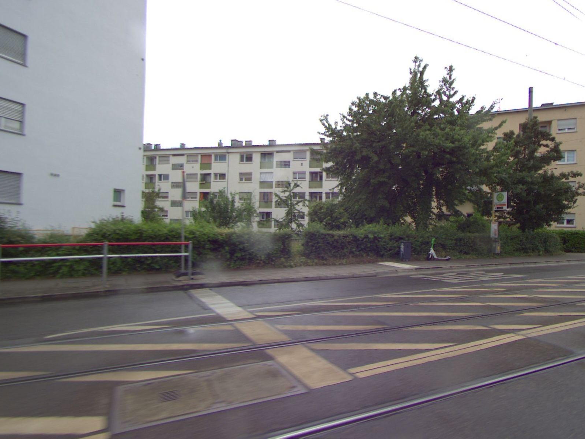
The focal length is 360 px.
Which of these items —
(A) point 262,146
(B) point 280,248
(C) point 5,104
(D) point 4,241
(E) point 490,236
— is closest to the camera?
(D) point 4,241

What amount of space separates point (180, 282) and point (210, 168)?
47464 mm

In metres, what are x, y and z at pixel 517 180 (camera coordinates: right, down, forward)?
(14.19, -2.37, 21.78)

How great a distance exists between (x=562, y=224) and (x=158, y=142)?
59.8 meters

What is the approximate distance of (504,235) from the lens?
20656 millimetres

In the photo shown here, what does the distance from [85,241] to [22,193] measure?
23.1ft

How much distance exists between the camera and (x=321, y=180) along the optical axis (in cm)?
4988

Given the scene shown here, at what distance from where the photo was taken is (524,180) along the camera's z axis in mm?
21522

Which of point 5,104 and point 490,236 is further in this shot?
point 490,236

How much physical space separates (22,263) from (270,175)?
42.9 metres

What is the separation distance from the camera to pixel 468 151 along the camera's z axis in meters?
17.2

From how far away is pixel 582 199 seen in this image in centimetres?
3047

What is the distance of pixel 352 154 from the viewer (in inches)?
828

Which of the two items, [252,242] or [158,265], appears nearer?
[158,265]

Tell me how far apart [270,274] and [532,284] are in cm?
737

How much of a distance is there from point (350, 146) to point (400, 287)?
1177 cm

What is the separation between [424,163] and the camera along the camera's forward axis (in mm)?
19285

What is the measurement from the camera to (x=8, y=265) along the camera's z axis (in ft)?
34.4

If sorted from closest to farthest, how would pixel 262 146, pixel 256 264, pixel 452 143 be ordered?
pixel 256 264
pixel 452 143
pixel 262 146

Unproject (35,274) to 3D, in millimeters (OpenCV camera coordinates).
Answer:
(-6821, 1405, 10064)

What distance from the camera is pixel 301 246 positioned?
1517cm

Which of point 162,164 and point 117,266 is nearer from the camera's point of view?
point 117,266

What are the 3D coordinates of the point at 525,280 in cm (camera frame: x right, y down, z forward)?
(684, 171, 1012)
